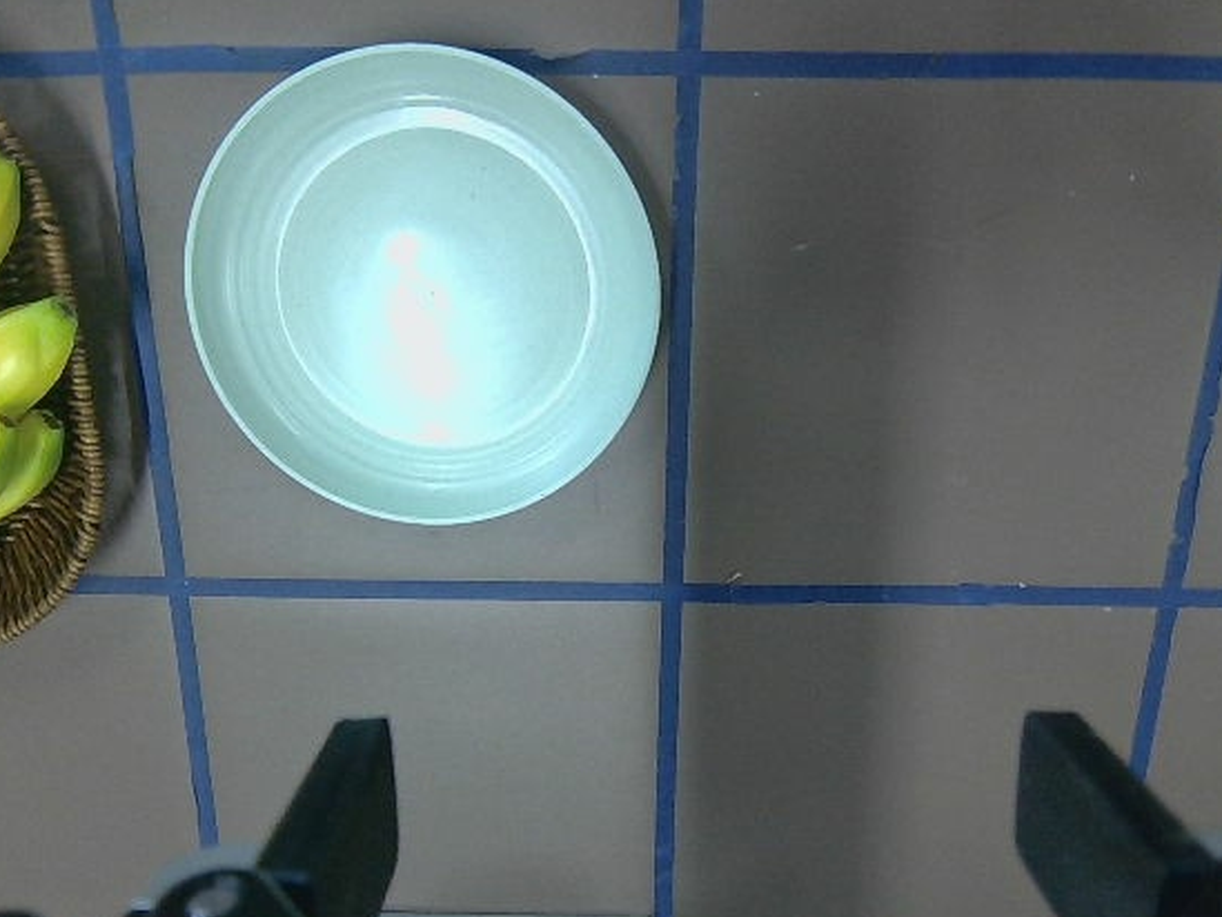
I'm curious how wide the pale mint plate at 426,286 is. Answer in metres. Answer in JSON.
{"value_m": 0.197}
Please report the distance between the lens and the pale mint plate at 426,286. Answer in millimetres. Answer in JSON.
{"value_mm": 451}
